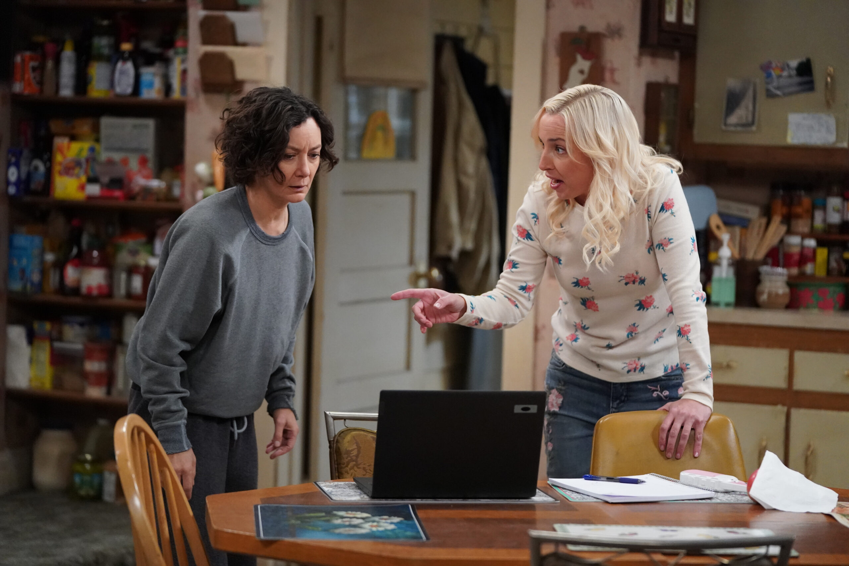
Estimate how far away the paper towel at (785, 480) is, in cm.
507.3
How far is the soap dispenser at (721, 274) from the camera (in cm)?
750.0
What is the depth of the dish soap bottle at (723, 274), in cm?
750.0
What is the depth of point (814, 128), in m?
7.498
